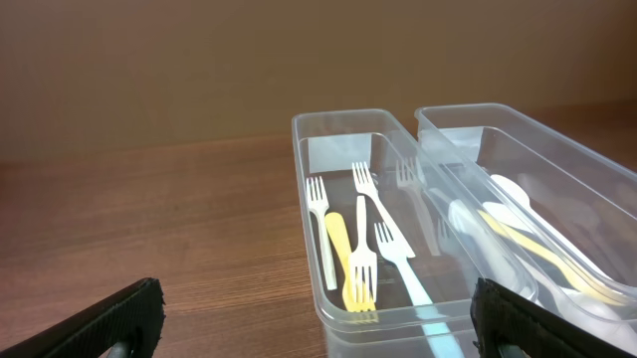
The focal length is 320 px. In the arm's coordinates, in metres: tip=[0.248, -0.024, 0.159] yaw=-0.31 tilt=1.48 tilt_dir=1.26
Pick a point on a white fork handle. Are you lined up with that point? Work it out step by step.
White fork handle: pixel (421, 297)
Where the gripper would land if it went straight down: below the image
Error right in the image ≈ 0.091 m
Error up in the image ≈ 0.133 m
Image right, in the arm's axes = (cos(yaw), sin(yaw)) = (cos(-0.31), sin(-0.31)) = (0.952, -0.305)
Image up, in the arm's axes = (-sin(yaw), cos(yaw)) = (0.305, 0.952)
Move = error right × image right + error up × image up = 0.091 × (0.952, -0.305) + 0.133 × (0.305, 0.952) = (0.127, 0.099) m
New position = tip + move = (0.248, -0.024) + (0.127, 0.099) = (0.375, 0.075) m
Length of the move = √(0.127² + 0.099²) = 0.161 m
Lined up (within 0.02 m)? 0.161 ≥ 0.02, so no
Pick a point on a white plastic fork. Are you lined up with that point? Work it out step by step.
White plastic fork: pixel (315, 188)
Where the gripper would land if it went straight down: below the image
Error right in the image ≈ -0.009 m
Error up in the image ≈ 0.308 m
Image right, in the arm's axes = (cos(yaw), sin(yaw)) = (cos(-0.31), sin(-0.31)) = (0.952, -0.305)
Image up, in the arm's axes = (-sin(yaw), cos(yaw)) = (0.305, 0.952)
Move = error right × image right + error up × image up = -0.009 × (0.952, -0.305) + 0.308 × (0.305, 0.952) = (0.085, 0.296) m
New position = tip + move = (0.248, -0.024) + (0.085, 0.296) = (0.333, 0.272) m
Length of the move = √(0.085² + 0.296²) = 0.308 m
Lined up (within 0.02 m)? 0.308 ≥ 0.02, so no
